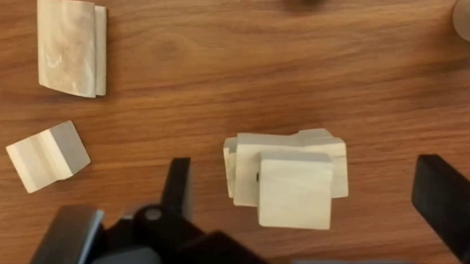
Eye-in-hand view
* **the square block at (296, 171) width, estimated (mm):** 29
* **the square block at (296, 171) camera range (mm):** 172
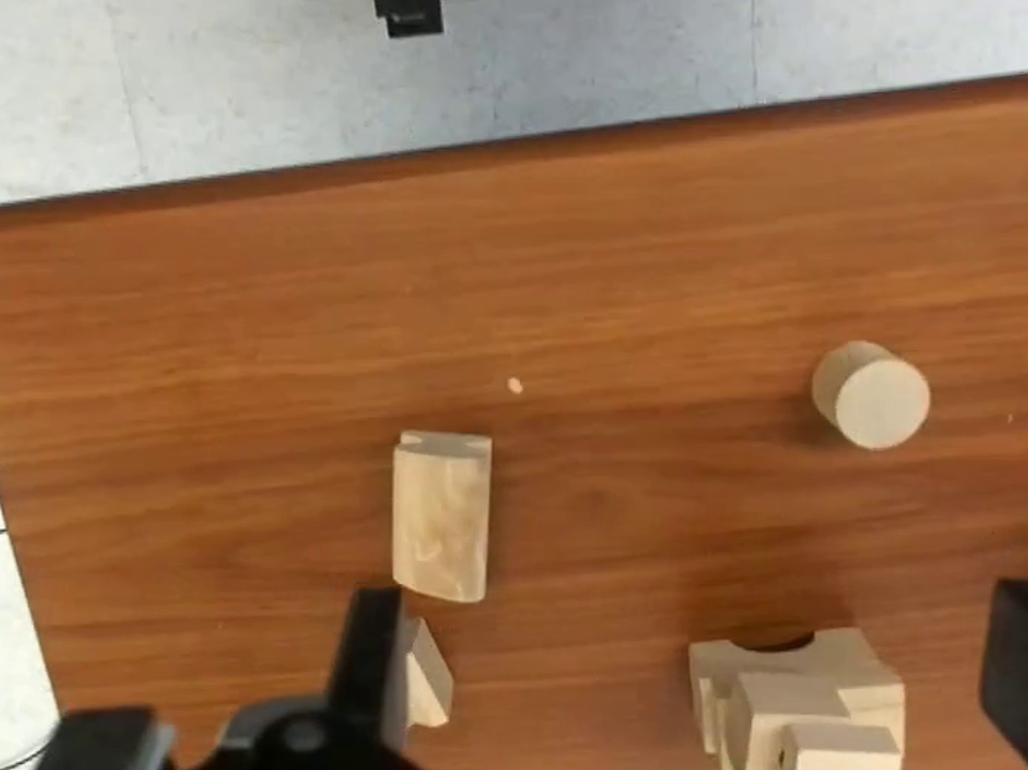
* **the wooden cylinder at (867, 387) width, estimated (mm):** 38
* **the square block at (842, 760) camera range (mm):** 312
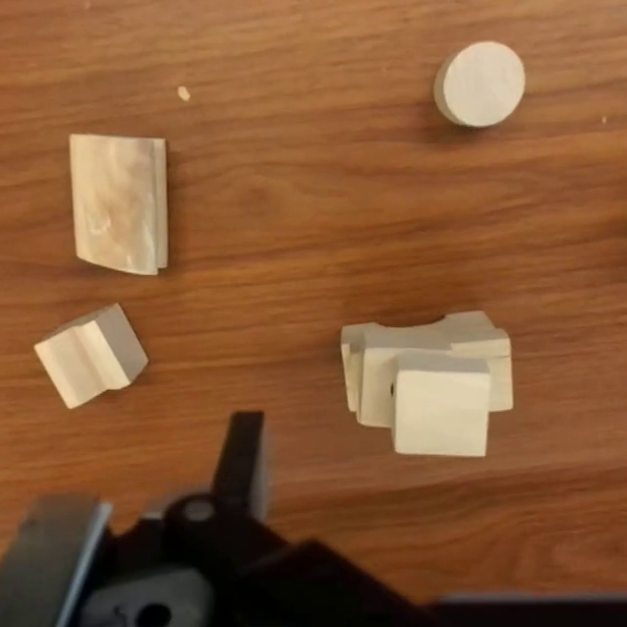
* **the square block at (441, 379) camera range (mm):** 231
